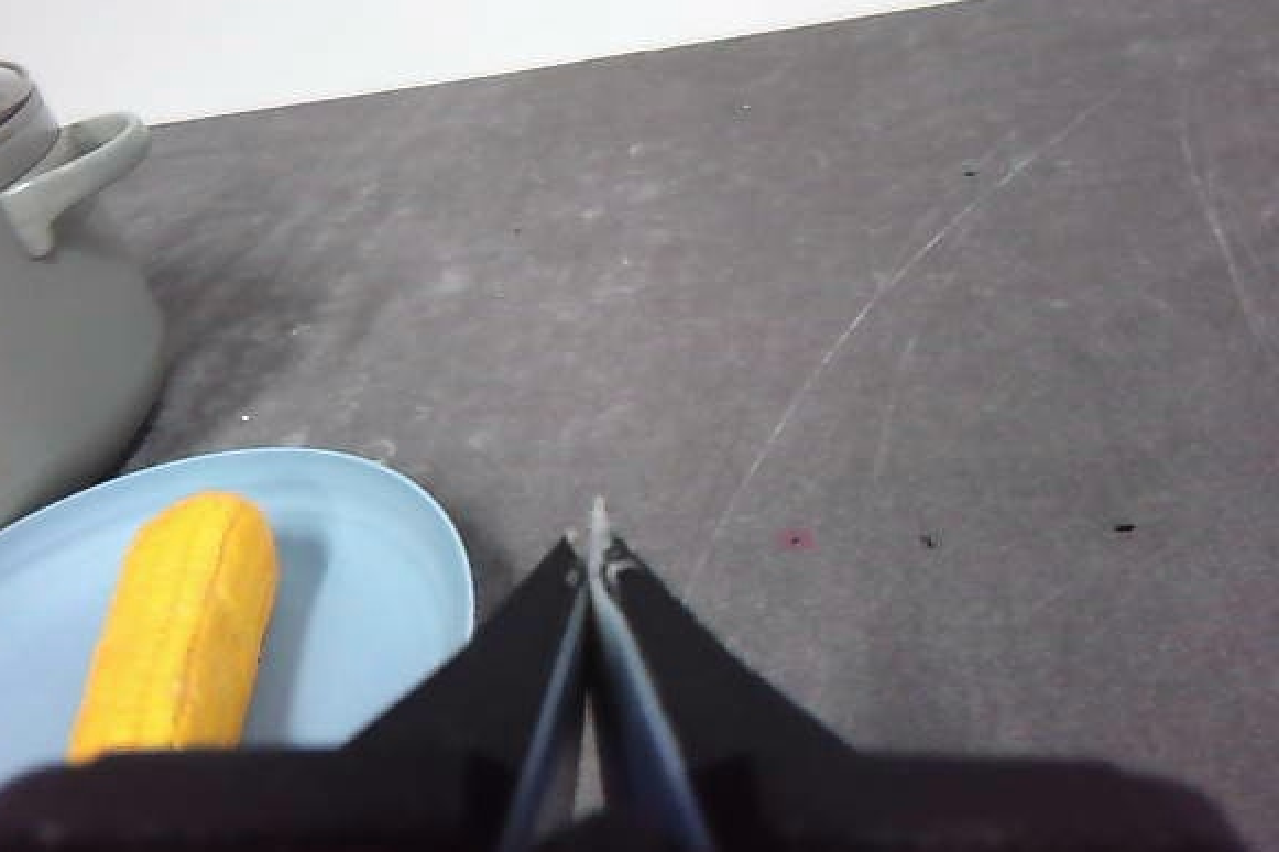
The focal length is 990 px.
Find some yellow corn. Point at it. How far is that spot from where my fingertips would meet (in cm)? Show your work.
Where the fingertips would meet: at (591, 558), depth ≈ 13.4 cm
Yellow corn: at (190, 610), depth ≈ 26.4 cm
Forward = object depth - fingertip depth = 26.4 - 13.4 = 13.0 cm
Right of the fingertips ≈ -10.6 cm
Down from the fingertips ≈ 3.9 cm
Straight-line distance = √(forward² + right² + down²) = √(13.0² + (-10.6)² + 3.9²) = 17.2 cm
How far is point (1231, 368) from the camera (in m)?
0.327
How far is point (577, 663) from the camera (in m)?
0.110
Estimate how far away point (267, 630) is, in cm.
30.1
